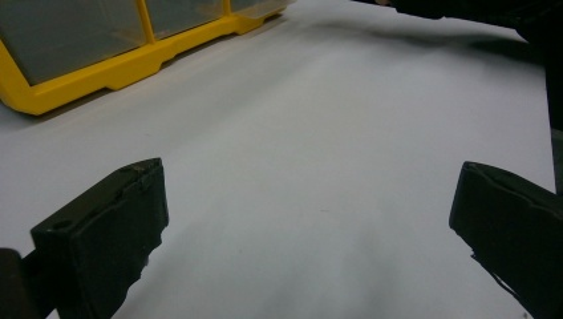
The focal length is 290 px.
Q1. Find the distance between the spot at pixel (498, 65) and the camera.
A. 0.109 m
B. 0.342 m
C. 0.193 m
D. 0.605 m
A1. B

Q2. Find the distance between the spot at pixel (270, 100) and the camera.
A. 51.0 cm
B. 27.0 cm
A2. B

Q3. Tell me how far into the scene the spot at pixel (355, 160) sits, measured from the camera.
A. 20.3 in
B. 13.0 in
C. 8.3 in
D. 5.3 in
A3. C

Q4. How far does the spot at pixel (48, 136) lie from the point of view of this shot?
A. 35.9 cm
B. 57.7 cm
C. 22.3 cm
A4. C

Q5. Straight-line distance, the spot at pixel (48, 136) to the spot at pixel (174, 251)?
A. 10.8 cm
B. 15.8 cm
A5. B

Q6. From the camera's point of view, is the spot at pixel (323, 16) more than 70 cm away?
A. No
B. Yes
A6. A

